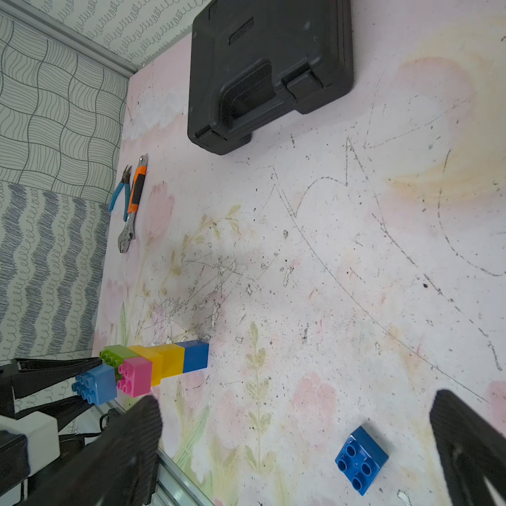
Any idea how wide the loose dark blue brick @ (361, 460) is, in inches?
1.5 in
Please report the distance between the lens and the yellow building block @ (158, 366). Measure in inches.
13.2 in
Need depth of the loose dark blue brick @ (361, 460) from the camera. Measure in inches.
9.5 in
